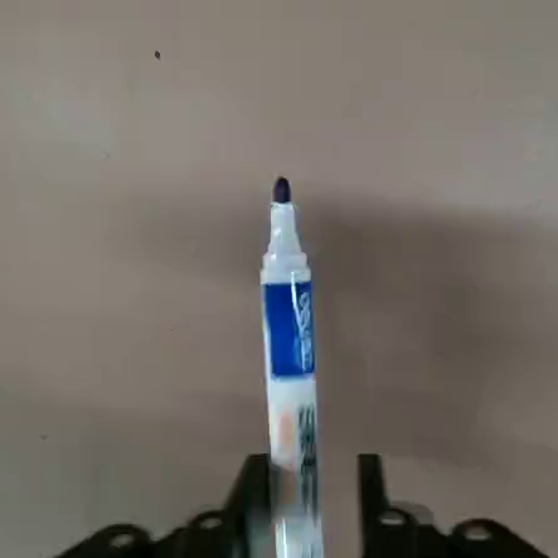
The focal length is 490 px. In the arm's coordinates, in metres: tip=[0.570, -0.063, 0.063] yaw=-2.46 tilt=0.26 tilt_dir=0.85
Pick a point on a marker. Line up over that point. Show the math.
Marker: pixel (286, 271)
Spot straight below the gripper: (316, 475)
Gap right in the image ≈ -0.005 m
Gap up in the image ≈ 0.066 m
Image right, in the arm's axes = (cos(yaw), sin(yaw)) = (cos(-2.46), sin(-2.46)) = (-0.777, -0.630)
Image up, in the arm's axes = (-sin(yaw), cos(yaw)) = (0.630, -0.777)
Move = gap right * image right + gap up * image up = -0.005 * (-0.777, -0.630) + 0.066 * (0.630, -0.777) = (0.045, -0.048) m
Target = tip + move = (0.570, -0.063) + (0.045, -0.048) = (0.615, -0.111) m
Length of the move = sqrt(0.045^2 + (-0.048)^2) = 0.066 m
Lined up already (within 0.02 m)? 0.066 >= 0.02, so no
